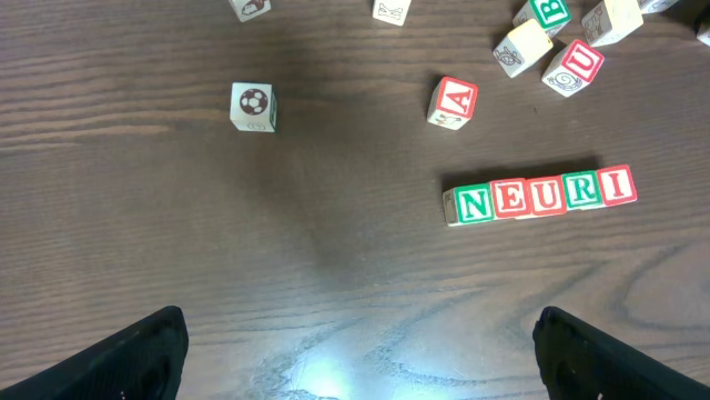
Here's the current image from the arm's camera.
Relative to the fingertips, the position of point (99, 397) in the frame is lower.
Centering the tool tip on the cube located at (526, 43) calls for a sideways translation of 5.5 in right.
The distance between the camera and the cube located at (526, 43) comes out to 11.7 in.
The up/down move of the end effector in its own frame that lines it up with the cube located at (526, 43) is 2.3 in up.
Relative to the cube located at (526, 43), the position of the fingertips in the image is lower.
